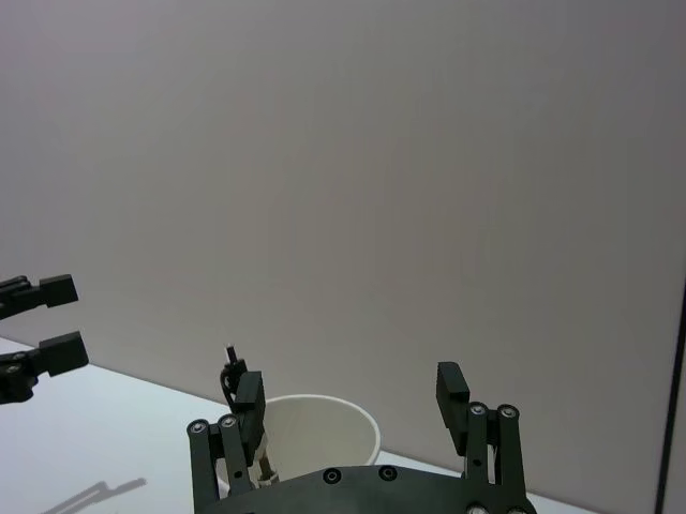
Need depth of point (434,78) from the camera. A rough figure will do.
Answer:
30cm.
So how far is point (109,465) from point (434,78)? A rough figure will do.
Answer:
43cm.
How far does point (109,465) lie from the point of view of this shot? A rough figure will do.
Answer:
38cm.
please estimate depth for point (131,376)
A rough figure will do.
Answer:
54cm.
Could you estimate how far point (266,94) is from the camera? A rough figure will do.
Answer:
36cm.
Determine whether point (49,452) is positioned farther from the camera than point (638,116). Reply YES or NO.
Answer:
YES.
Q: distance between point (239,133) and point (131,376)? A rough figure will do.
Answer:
36cm.
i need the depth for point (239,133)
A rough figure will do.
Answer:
39cm.
